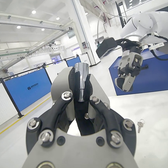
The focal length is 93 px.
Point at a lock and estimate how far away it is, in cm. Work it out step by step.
Pixel: (80, 80)
Edges: (81, 62), (81, 101)
Span in the image = 101 − 62 = 39 px
True span ≈ 5.0 cm
Distance from the camera = focal length × true span ÷ span in the image = 93 × 5.0 ÷ 39 = 11.9 cm
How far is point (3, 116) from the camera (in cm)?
224.5
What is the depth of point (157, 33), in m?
0.302
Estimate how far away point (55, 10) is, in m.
5.457
